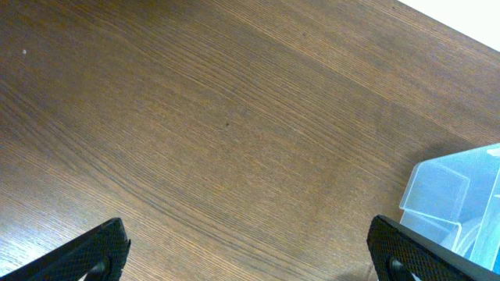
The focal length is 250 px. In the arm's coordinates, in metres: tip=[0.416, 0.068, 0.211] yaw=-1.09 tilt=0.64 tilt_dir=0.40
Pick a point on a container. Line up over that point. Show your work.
Container: at (450, 201)
Spot straight below the gripper: (239, 200)
Offset right in the image ≈ 0.271 m
Offset up in the image ≈ 0.001 m
Image right, in the arm's axes = (cos(yaw), sin(yaw)) = (cos(-1.09), sin(-1.09)) = (0.462, -0.887)
Image up, in the arm's axes = (-sin(yaw), cos(yaw)) = (0.887, 0.462)
Move = offset right * image right + offset up * image up = 0.271 * (0.462, -0.887) + 0.001 * (0.887, 0.462) = (0.126, -0.240) m
Goal = tip + move = (0.416, 0.068) + (0.126, -0.240) = (0.542, -0.172) m
Length of the move = sqrt(0.126^2 + (-0.240)^2) = 0.271 m
Lined up before moving (within 0.02 m)? 0.271 >= 0.02, so no
